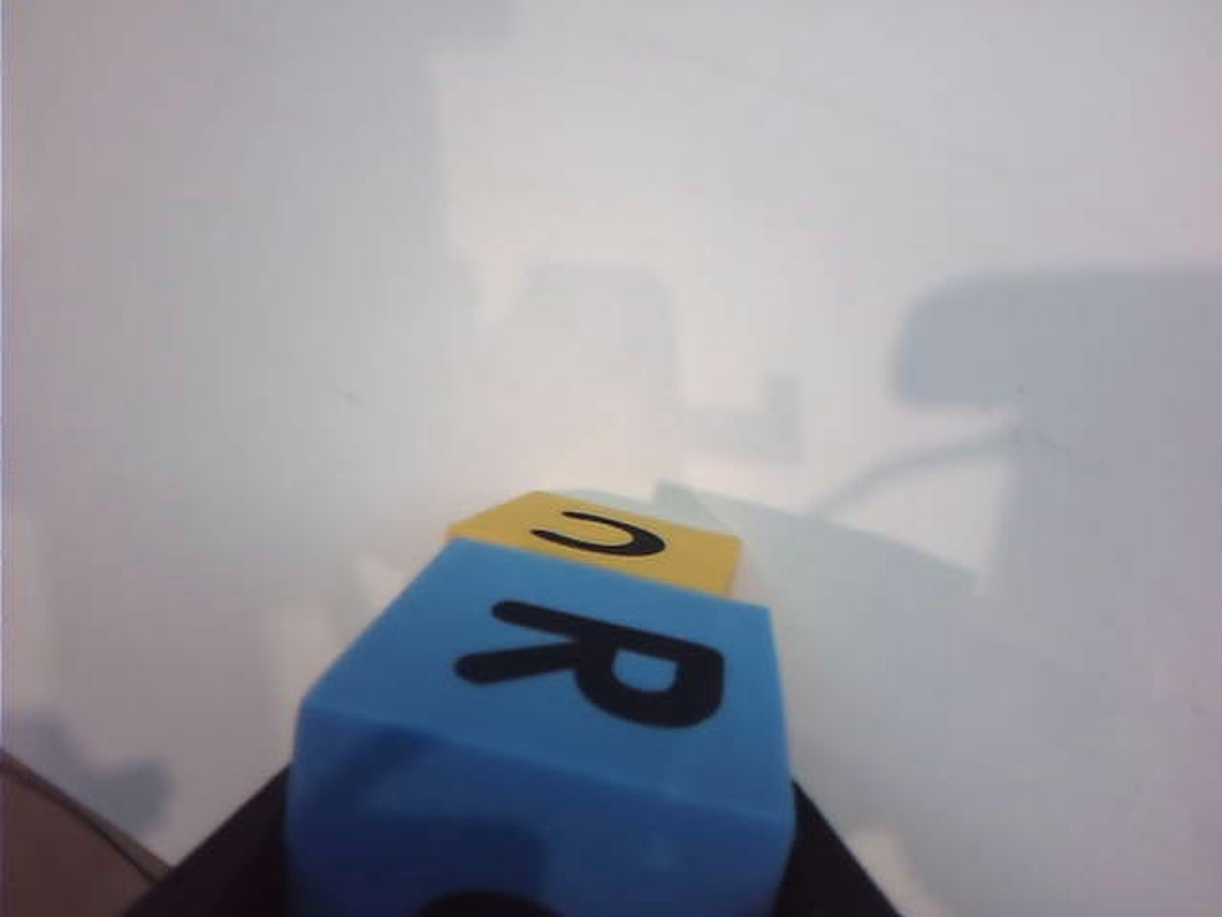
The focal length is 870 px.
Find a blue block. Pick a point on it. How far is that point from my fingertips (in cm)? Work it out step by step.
Where the fingertips would meet: pixel (540, 794), depth ≈ 9.6 cm
Blue block: pixel (554, 734), depth ≈ 8.9 cm
Forward = object depth - fingertip depth = 8.9 - 9.6 = -0.7 cm
Right of the fingertips ≈ 0.2 cm
Down from the fingertips ≈ -0.9 cm
Straight-line distance = √(forward² + right² + down²) = √((-0.7)² + 0.2² + (-0.9)²) = 1.2 cm
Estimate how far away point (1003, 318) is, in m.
0.176
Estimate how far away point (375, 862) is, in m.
0.088
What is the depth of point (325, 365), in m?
0.210
